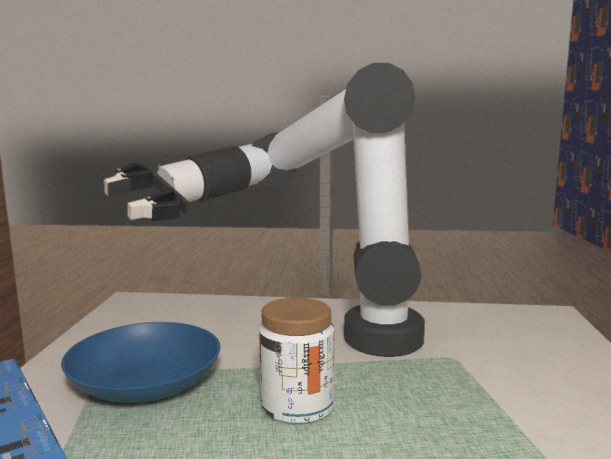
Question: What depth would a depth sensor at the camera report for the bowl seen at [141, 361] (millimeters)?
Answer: approx. 659 mm

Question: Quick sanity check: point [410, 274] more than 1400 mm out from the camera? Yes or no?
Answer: no

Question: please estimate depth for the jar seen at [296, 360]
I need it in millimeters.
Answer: approx. 519 mm

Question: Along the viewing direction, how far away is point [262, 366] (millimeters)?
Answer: approx. 543 mm

